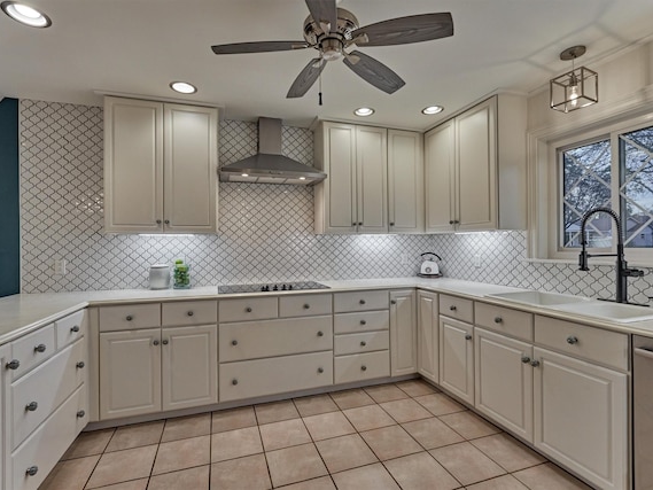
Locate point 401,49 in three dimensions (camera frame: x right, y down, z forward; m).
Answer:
(0.45, -1.17, 2.05)

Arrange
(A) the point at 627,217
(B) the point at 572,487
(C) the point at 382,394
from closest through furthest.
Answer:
(B) the point at 572,487 < (A) the point at 627,217 < (C) the point at 382,394

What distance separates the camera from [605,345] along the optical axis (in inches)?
64.8

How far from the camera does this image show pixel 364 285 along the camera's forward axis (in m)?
3.10

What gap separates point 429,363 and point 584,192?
1806mm

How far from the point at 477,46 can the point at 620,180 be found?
51.8 inches

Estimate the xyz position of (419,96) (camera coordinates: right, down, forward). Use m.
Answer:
(0.74, -1.18, 2.72)

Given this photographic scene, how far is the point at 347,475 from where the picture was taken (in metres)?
1.90

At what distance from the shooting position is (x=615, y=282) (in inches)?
84.9

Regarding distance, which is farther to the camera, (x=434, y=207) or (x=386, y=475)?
(x=434, y=207)

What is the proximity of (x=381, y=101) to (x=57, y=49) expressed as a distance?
2190 mm

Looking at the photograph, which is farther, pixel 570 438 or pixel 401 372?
pixel 401 372

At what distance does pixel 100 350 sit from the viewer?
2322 mm

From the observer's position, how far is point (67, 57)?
81.6 inches

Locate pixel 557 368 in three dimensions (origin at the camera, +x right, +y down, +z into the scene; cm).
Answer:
(126, 68, 188)

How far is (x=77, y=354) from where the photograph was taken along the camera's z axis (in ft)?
7.04

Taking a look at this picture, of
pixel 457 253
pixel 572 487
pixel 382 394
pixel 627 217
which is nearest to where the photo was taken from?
pixel 572 487

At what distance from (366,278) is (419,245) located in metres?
0.76

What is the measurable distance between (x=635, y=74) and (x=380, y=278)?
2477mm

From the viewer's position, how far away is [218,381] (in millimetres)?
2583

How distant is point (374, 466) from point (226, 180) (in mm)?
2479

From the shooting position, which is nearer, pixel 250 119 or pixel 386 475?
pixel 386 475

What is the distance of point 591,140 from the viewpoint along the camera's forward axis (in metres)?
2.45
